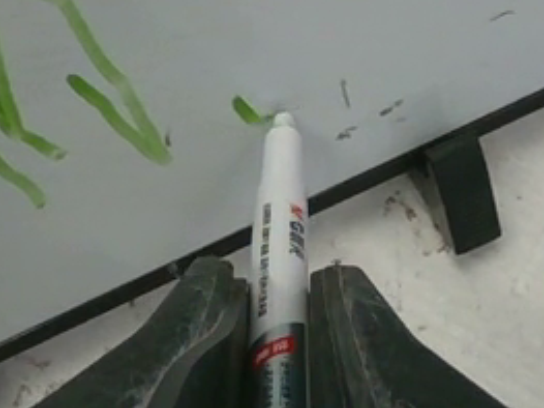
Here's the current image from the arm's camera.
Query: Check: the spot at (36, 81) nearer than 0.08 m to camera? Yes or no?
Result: no
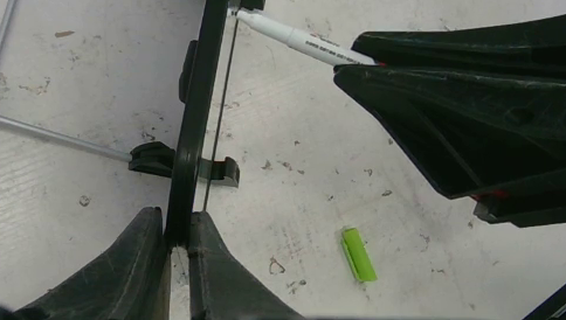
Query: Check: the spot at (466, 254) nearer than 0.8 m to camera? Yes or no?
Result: yes
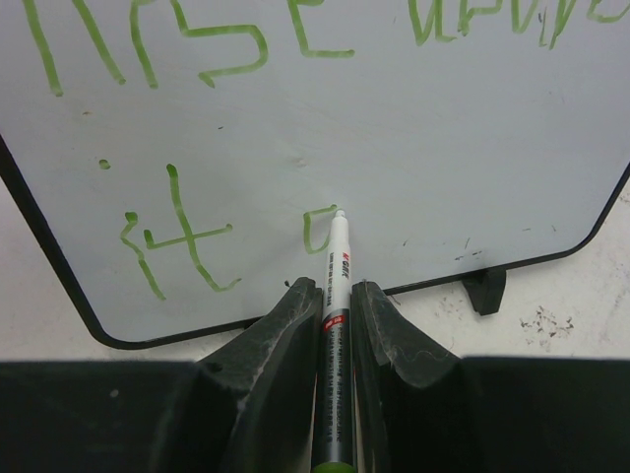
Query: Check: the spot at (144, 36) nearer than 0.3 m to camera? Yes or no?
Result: yes
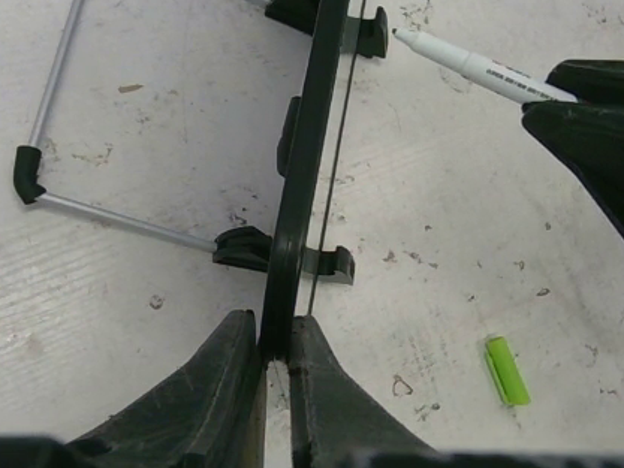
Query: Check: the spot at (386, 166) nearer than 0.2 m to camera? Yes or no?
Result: no
